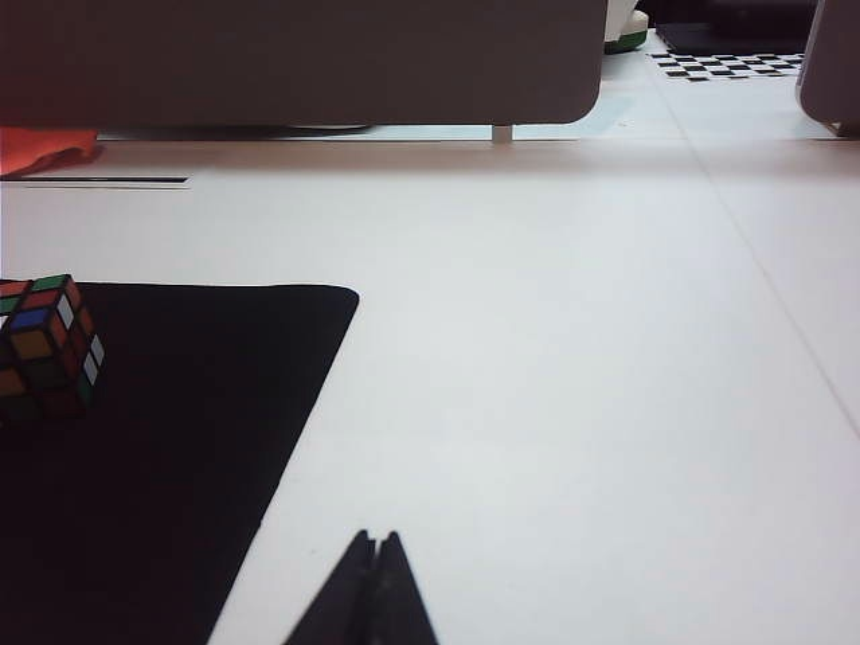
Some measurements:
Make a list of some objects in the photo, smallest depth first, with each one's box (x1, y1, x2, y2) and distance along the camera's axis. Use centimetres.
- black mat: [0, 284, 357, 645], 26.9 cm
- rubik's cube: [0, 275, 105, 423], 30.7 cm
- orange cloth: [0, 126, 97, 176], 69.3 cm
- black white checkerboard: [650, 52, 804, 82], 94.3 cm
- black mat: [657, 23, 806, 55], 111.7 cm

